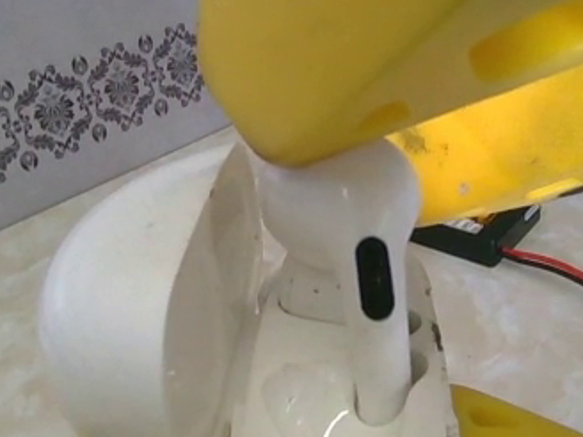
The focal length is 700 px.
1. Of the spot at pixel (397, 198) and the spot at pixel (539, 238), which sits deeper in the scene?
the spot at pixel (539, 238)
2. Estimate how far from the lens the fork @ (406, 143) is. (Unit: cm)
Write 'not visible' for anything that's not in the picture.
not visible
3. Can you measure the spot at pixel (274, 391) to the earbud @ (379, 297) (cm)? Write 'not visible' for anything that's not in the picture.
approximately 1.5 cm
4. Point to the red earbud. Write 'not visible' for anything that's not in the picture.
not visible
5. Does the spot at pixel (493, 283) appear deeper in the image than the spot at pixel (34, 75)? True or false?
false
